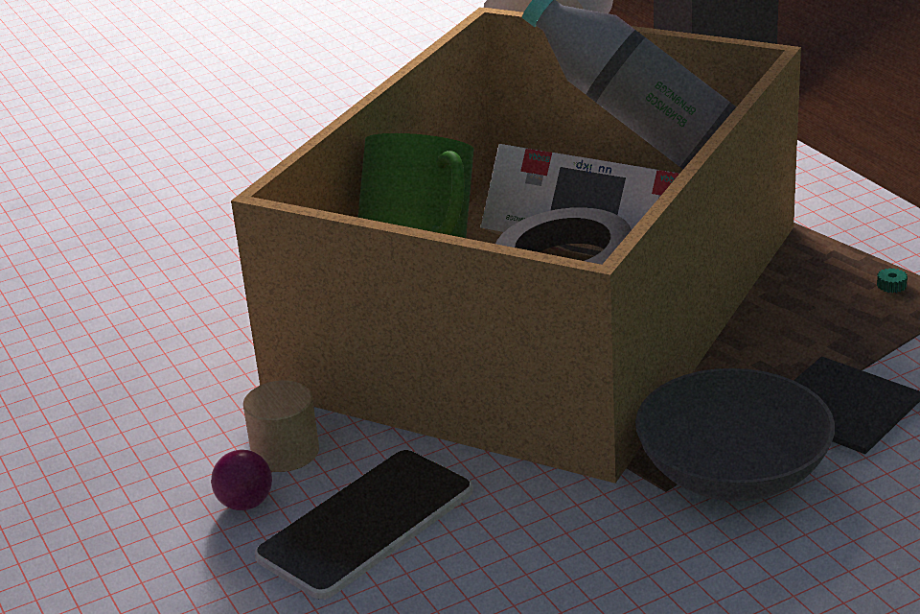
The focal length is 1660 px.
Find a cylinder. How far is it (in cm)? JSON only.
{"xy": [282, 424], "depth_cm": 119.1}
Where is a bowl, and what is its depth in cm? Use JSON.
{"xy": [735, 433], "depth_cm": 120.4}
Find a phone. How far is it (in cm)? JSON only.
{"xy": [362, 524], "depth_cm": 114.2}
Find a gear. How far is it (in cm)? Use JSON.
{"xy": [891, 280], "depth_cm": 136.0}
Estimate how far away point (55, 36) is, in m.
1.99
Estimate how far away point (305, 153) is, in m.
1.27
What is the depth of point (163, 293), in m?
1.45
